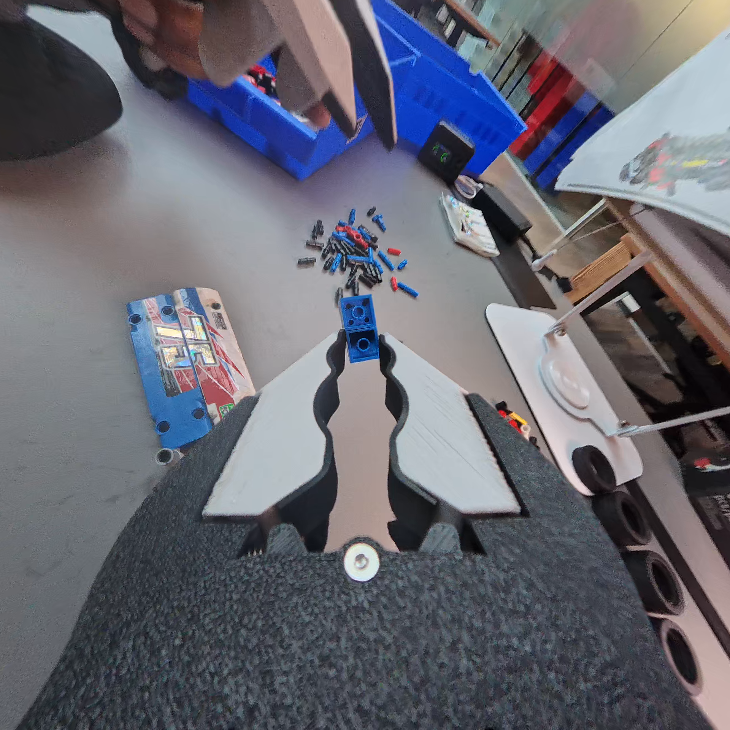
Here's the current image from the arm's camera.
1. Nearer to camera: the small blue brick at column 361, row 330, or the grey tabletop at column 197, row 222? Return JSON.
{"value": "small blue brick"}
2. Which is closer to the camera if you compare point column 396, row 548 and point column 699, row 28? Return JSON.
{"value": "point column 396, row 548"}
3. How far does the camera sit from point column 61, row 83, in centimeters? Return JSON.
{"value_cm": 20.9}
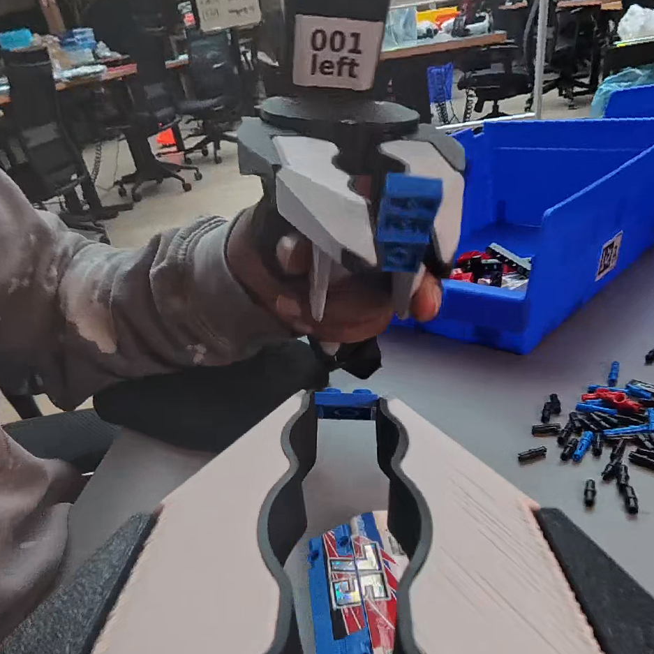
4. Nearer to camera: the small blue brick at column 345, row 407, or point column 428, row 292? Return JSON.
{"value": "small blue brick at column 345, row 407"}
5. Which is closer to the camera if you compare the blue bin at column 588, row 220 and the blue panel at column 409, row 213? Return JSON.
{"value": "blue panel"}
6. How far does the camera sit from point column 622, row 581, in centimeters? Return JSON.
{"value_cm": 7.3}
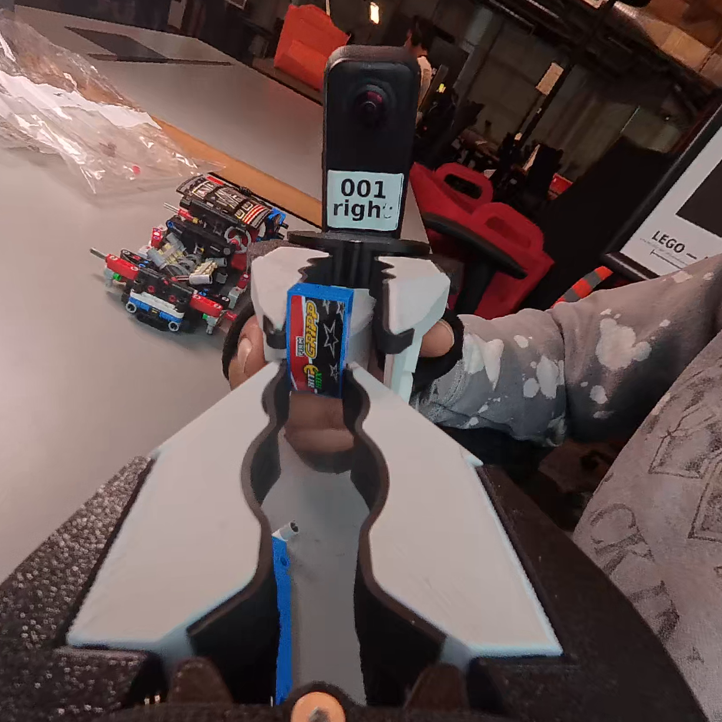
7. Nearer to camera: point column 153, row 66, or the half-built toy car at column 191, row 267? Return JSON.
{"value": "half-built toy car at column 191, row 267"}
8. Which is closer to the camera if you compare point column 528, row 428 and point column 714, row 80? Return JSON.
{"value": "point column 528, row 428"}
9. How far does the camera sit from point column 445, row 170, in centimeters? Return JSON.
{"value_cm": 141.7}
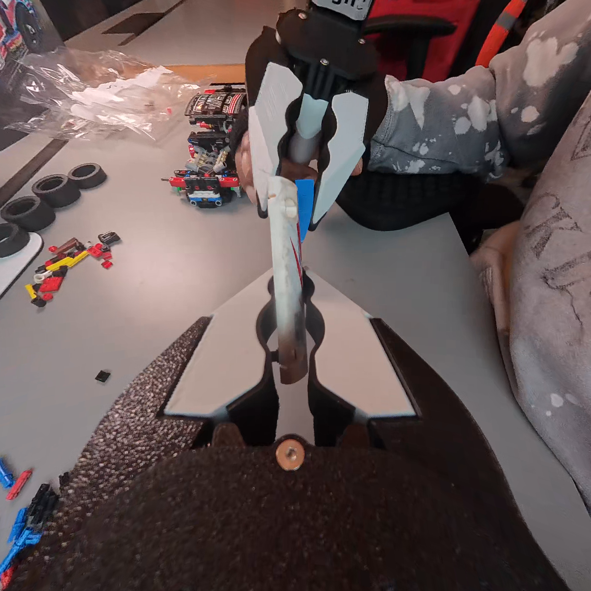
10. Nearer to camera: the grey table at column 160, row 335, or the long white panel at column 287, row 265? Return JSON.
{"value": "long white panel"}
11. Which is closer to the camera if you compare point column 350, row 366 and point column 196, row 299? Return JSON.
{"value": "point column 350, row 366"}
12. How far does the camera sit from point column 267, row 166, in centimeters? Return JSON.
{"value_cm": 13.5}
